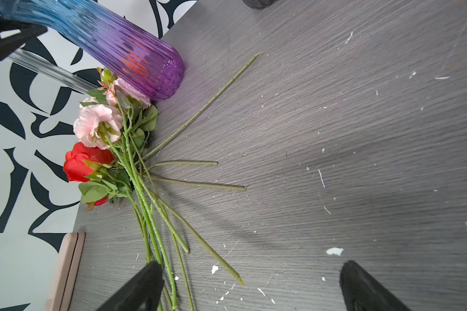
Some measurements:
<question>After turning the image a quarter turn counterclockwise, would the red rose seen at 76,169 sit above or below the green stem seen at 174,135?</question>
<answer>below</answer>
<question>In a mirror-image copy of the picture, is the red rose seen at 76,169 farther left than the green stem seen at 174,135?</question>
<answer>no</answer>
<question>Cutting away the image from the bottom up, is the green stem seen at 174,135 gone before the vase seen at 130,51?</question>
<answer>yes</answer>
